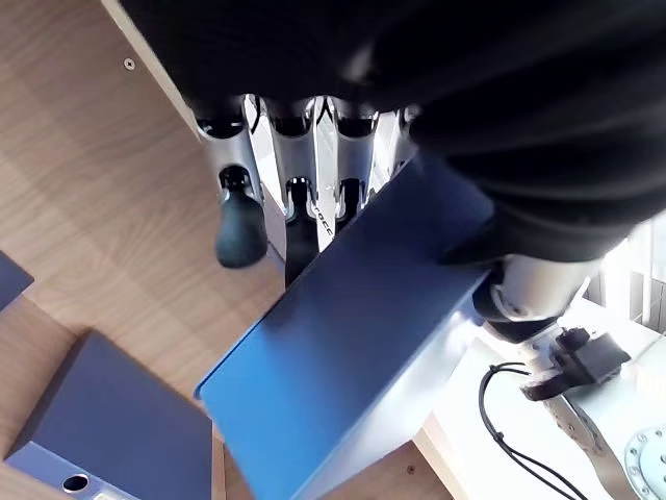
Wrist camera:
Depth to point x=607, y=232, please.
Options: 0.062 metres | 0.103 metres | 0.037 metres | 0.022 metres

0.062 metres

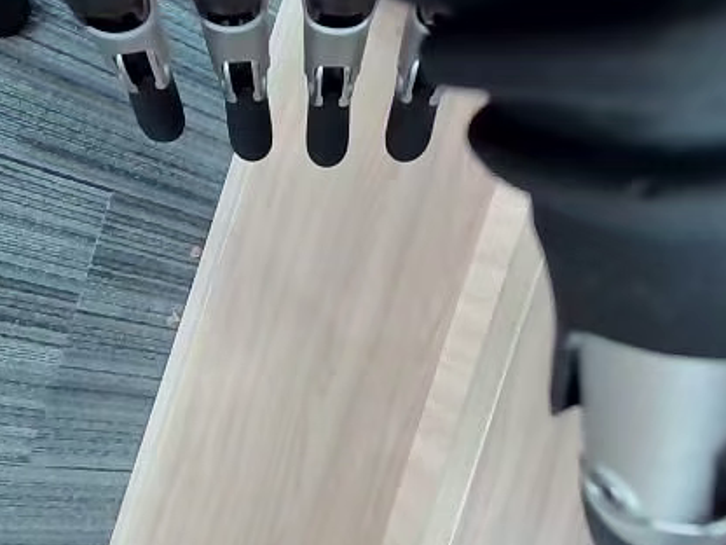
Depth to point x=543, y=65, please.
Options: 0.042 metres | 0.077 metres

0.042 metres

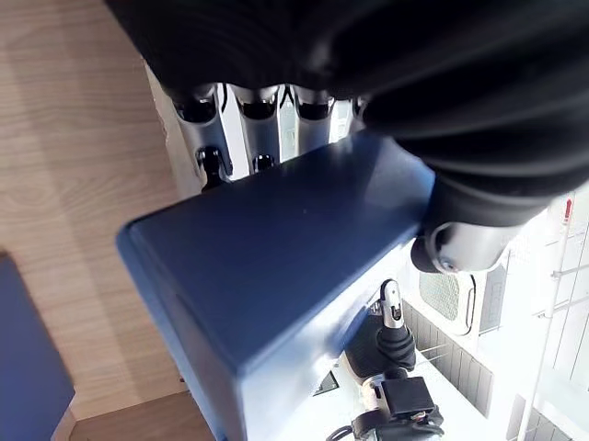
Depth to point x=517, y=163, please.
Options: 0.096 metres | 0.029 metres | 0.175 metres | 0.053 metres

0.053 metres

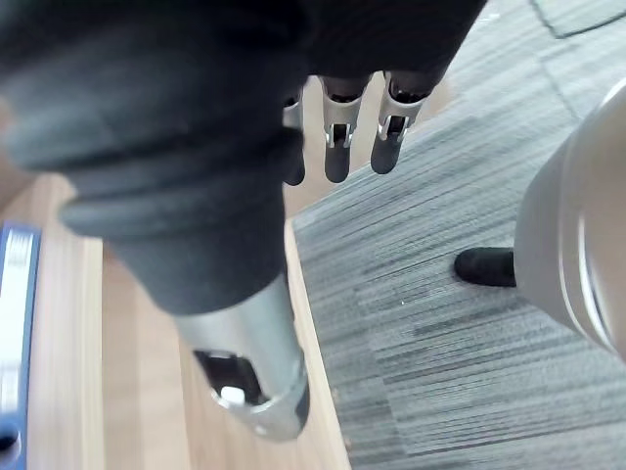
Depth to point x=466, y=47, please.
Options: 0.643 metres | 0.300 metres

0.643 metres

